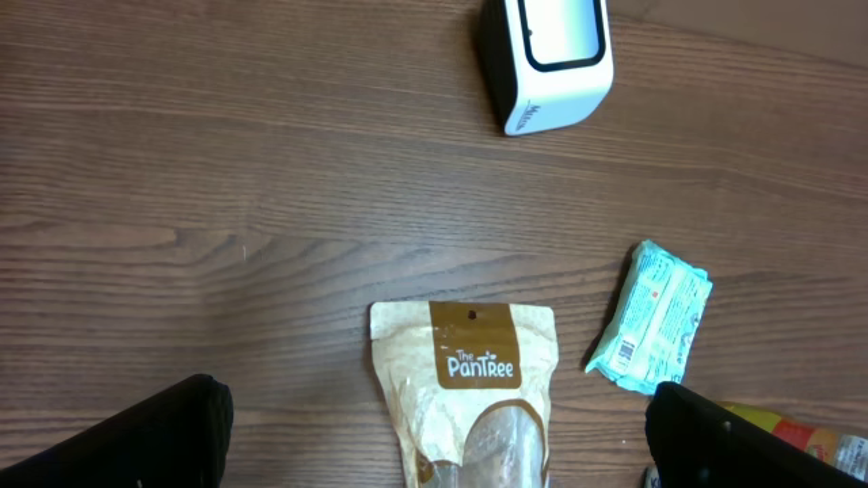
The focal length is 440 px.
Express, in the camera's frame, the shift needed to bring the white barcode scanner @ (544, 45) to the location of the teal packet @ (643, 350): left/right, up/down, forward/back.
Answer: right by 88 mm, then down by 238 mm, then forward by 27 mm
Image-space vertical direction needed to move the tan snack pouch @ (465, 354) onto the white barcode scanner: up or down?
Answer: up
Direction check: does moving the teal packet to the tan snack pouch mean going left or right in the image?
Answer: left
